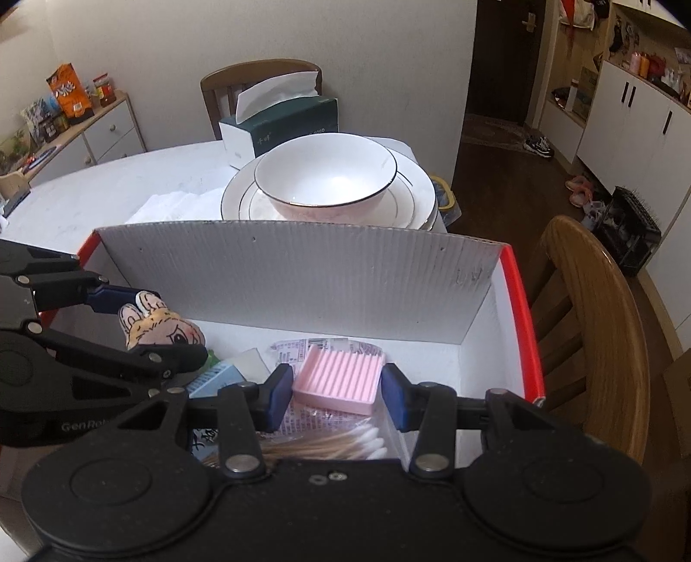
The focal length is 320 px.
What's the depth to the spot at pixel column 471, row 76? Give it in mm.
approximately 2004 mm
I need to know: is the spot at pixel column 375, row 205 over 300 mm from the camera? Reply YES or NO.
NO
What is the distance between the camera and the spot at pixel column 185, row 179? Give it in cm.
approximately 41.5 cm
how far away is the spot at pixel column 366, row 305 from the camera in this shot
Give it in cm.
approximately 21.3 cm
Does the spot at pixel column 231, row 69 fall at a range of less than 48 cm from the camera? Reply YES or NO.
NO
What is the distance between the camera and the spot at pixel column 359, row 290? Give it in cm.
approximately 20.2 cm
